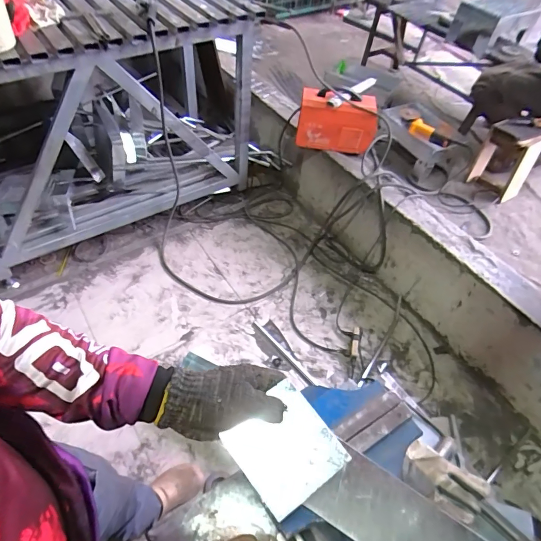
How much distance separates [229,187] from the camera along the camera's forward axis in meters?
1.954

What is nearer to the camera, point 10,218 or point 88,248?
point 10,218

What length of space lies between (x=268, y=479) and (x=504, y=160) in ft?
6.242

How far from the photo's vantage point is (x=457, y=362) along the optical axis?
1.509 m

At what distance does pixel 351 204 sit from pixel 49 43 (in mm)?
1199

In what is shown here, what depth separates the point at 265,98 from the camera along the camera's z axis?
1.958m

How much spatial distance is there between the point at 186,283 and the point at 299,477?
135.2cm

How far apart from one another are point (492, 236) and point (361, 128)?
0.676m

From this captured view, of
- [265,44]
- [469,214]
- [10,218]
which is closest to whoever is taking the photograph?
[10,218]

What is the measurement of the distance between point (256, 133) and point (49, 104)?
1.117 meters

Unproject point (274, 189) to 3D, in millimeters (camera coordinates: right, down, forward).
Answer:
(16, -429, 2114)

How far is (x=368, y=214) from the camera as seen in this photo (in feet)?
5.411

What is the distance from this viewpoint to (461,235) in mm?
1442

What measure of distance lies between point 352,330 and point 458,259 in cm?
46.2

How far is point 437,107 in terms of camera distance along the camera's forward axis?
239.7 cm

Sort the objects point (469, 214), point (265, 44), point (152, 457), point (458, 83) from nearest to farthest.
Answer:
point (152, 457) → point (469, 214) → point (458, 83) → point (265, 44)

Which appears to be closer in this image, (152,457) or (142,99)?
(152,457)

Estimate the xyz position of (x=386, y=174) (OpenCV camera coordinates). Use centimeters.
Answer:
(46.2, -38.1, 161.1)

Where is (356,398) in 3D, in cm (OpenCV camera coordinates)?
(13.4, 20.3, 60.2)

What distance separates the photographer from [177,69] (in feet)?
6.892

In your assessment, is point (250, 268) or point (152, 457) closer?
point (152, 457)

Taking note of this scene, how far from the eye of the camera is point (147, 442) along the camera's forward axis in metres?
1.235

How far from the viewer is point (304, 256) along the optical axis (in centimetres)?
182.4
